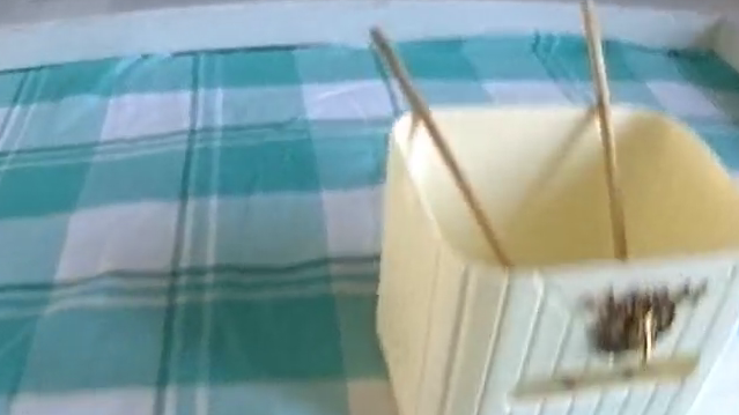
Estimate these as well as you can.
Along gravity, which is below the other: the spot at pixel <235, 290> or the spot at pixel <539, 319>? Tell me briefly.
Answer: It's the spot at pixel <235, 290>.
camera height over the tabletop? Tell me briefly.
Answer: It's 28.4 cm up.
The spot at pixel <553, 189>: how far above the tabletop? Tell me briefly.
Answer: Its height is 7.6 cm.
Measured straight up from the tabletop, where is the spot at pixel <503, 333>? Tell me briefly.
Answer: It's 9.5 cm up.
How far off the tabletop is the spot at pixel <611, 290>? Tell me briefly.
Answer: It's 11.2 cm up.
